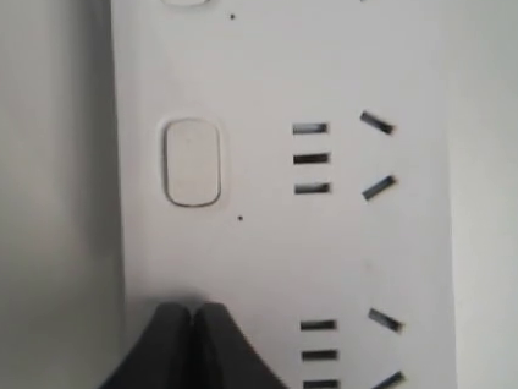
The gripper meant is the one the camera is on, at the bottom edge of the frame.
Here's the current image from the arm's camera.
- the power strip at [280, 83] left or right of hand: Right
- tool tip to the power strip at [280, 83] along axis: 1.1in
